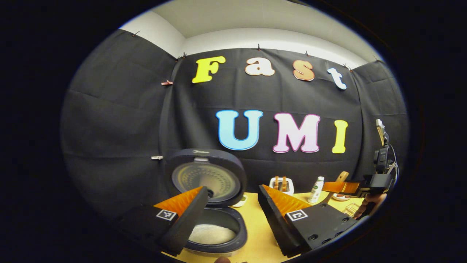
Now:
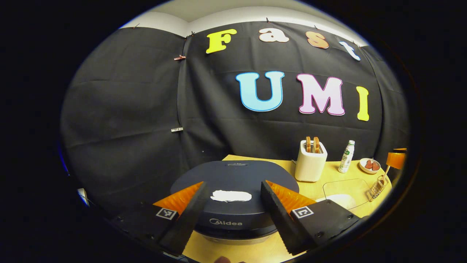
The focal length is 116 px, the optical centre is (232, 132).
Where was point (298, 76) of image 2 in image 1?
[276, 115]
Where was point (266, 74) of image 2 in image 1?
[245, 113]
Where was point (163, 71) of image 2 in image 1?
[150, 97]
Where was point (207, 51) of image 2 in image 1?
[193, 80]
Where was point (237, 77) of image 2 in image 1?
[217, 114]
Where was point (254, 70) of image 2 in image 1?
[234, 108]
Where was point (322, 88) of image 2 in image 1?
[298, 127]
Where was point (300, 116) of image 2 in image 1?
[273, 155]
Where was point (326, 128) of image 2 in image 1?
[299, 164]
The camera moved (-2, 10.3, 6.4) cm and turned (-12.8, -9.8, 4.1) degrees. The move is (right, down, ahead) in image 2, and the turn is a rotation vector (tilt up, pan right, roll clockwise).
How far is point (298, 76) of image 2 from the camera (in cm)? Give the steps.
Match in image 1: (276, 115)
Lens distortion: too large to triangulate
Depth ~ 60.7 cm
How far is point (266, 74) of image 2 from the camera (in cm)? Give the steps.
Match in image 1: (245, 113)
Lens distortion: too large to triangulate
Depth ~ 68.6 cm
